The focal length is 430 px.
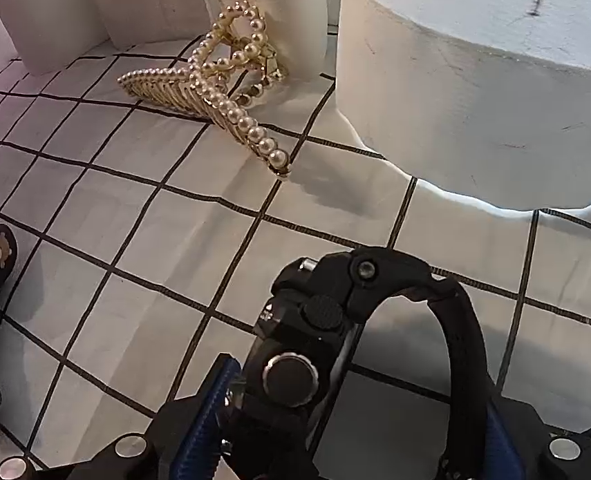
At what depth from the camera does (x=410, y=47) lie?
0.339 feet

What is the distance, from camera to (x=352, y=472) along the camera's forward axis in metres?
0.109

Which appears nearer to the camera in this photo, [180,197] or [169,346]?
[169,346]

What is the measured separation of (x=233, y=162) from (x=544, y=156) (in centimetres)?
11.5

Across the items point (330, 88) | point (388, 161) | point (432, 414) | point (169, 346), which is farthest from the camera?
point (330, 88)

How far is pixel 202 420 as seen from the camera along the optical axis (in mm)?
88

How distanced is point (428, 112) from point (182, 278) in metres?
0.098

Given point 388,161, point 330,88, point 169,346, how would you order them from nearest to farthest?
point 169,346 < point 388,161 < point 330,88

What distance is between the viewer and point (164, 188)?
0.551ft

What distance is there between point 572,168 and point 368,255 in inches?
3.27

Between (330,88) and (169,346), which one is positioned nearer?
(169,346)

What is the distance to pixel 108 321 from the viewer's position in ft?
0.467

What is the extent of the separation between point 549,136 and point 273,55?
11.2 cm

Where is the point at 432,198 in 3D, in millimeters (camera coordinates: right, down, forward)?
(49, -15, 148)

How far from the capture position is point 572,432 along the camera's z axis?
101mm

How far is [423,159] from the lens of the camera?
141mm

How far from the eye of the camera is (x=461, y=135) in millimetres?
119

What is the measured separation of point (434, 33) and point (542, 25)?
2.7 centimetres

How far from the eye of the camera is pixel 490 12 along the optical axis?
0.264 ft

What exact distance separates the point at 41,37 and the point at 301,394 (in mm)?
276

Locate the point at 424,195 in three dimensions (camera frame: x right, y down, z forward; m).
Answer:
(0.046, -0.016, 0.149)

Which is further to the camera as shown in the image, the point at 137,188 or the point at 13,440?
the point at 137,188

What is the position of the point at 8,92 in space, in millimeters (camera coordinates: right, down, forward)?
(-210, -107, 245)
